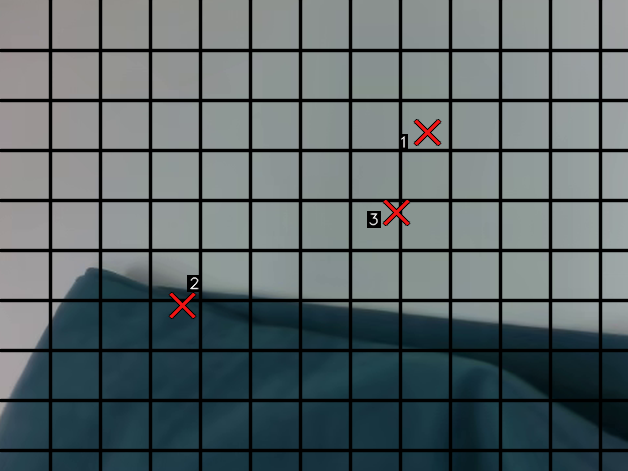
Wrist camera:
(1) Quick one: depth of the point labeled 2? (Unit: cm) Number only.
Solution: 33.6
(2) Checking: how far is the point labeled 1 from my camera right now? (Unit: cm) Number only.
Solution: 32.0
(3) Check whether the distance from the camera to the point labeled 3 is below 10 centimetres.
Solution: nope
